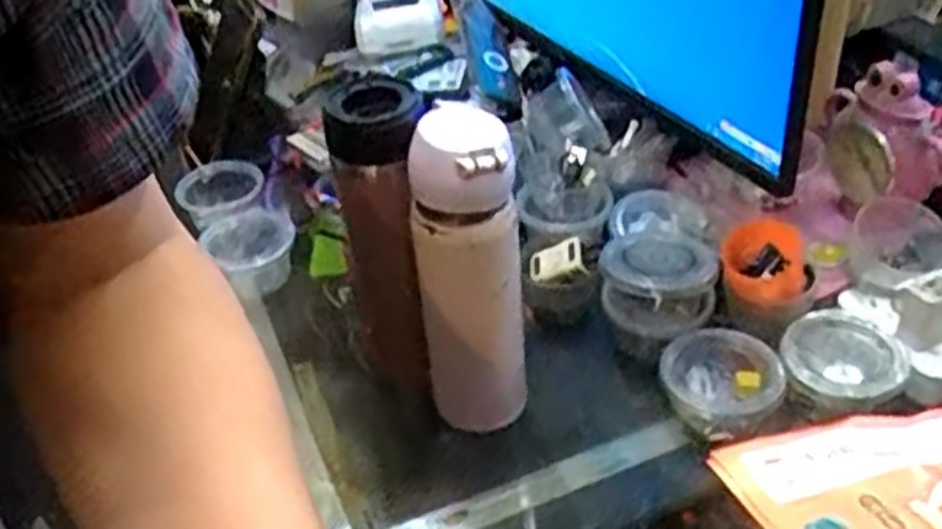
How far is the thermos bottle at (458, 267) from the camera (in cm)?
60.3
